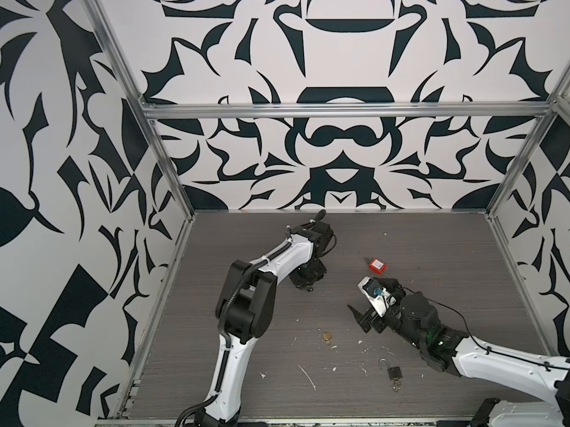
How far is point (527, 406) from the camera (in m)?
0.59
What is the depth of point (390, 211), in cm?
128.0
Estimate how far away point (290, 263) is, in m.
0.68
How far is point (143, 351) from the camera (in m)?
0.93
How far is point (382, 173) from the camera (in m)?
1.16
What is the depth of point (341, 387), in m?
0.83
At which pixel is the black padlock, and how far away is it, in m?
(395, 374), 0.851 m
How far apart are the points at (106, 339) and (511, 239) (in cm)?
136.6
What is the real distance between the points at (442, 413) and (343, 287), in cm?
43.4
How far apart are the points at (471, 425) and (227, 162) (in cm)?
103.6
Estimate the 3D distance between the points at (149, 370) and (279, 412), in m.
0.38
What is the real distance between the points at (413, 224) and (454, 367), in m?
0.72
